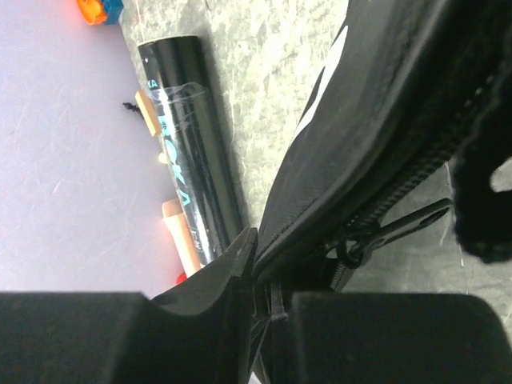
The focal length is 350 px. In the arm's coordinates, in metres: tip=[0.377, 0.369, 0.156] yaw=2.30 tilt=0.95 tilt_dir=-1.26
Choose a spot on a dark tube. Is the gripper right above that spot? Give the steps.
Dark tube: at (172, 56)
Going straight down, the gripper lands at: (438, 151)
Error right in the picture ≈ -0.275 m
Error up in the picture ≈ 0.028 m
Picture right, in the arm's axes = (cos(yaw), sin(yaw)) = (cos(2.30), sin(2.30)) = (-0.666, 0.746)
Picture up, in the arm's axes = (-sin(yaw), cos(yaw)) = (-0.746, -0.666)
Move = error right × picture right + error up × picture up = -0.275 × (-0.666, 0.746) + 0.028 × (-0.746, -0.666) = (0.162, -0.224) m
Target = tip + move = (0.377, 0.369) + (0.162, -0.224) = (0.539, 0.145) m
Distance to move = √(0.162² + (-0.224)²) = 0.276 m
Lined up (within 0.02 m)? 0.276 ≥ 0.02, so no
